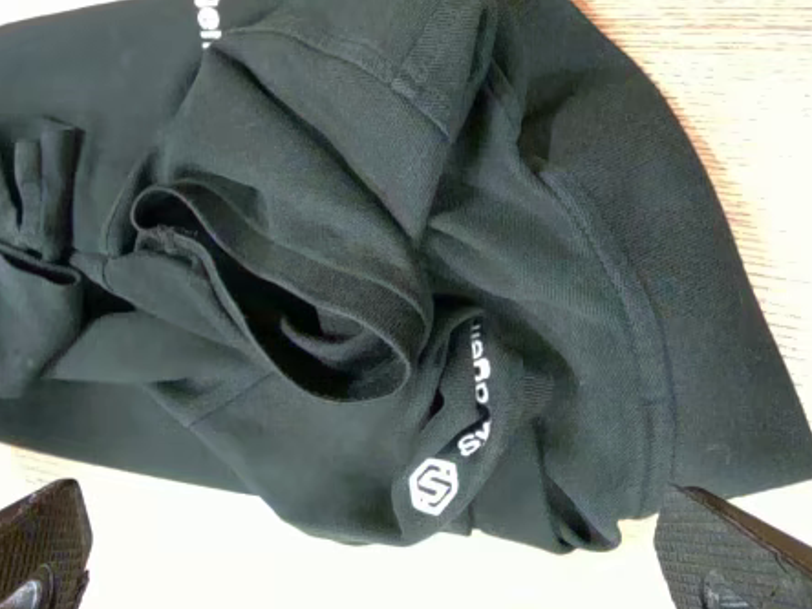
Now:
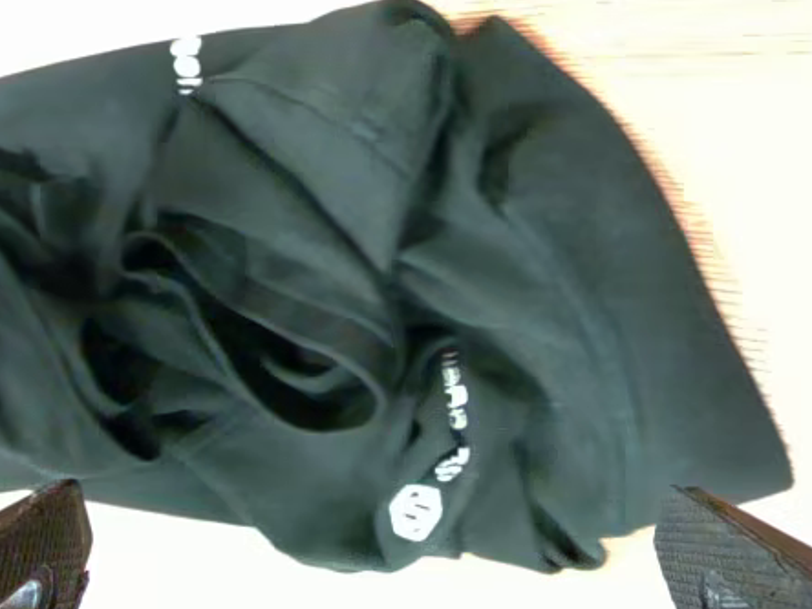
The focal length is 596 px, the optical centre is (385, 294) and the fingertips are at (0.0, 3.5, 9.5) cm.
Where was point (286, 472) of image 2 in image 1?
[297, 441]
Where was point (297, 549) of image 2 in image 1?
[304, 520]
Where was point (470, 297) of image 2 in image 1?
[503, 267]
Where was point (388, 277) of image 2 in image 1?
[418, 243]
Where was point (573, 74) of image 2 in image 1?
[619, 42]
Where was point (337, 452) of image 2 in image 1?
[353, 422]
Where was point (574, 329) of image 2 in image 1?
[610, 305]
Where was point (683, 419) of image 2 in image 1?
[713, 403]
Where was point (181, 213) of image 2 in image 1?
[200, 170]
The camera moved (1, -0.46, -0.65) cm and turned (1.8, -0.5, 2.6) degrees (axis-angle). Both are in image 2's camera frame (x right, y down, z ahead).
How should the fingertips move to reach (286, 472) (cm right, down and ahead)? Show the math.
Same point in image 1: (297, 441)
Lens distortion: small
Without the rotation = (297, 441) rotated by (-1.8, 0.5, -2.6) degrees = (309, 465)
Shift in x = 309 - 286 = 23 px
Pixels from centre = 309 - 385 = -76 px
Depth = (focal length * move right - pixels from centre * move ahead) / shift = (596 * 1 - (-76) * (-0.65)) / 23 = (596 - 49.4) / 23 = 546.6 / 23 = 23.8 cm
Right of the camera = (x - centre x) * depth / focal length = (286 - 385) * 23.8 / 596 = -4.0 cm
Down from the camera = (y - centre y) * depth / focal length = (472 - 294) * 23.8 / 596 = 7.1 cm
Offset = (right, down, depth) - fingertips = (-4.0, 7.1, 23.8) - (0.0, 3.5, 9.5) = (-4.0, 3.6, 14.3) cm
Would the fingertips close on that exact spot? no
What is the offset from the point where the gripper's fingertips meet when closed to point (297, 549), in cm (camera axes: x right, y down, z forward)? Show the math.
Same point in image 1: (304, 520)
Lens distortion: small
Without the rotation = (304, 520) rotated by (-1.8, 0.5, -2.6) degrees = (319, 545)
Shift in x = 319 - 297 = 22 px
Pixels from centre = 319 - 385 = -66 px
Depth = (focal length * move right - pixels from centre * move ahead) / shift = (596 * 1 - (-66) * (-0.65)) / 22 = (596 - 42.9) / 22 = 553.1 / 22 = 25.1 cm
Right of the camera = (x - centre x) * depth / focal length = (297 - 385) * 25.1 / 596 = -3.7 cm
Down from the camera = (y - centre y) * depth / focal length = (549 - 294) * 25.1 / 596 = 10.7 cm
Offset = (right, down, depth) - fingertips = (-3.7, 10.7, 25.1) - (0.0, 3.5, 9.5) = (-3.7, 7.2, 15.6) cm
Would the fingertips close on that exact spot? no
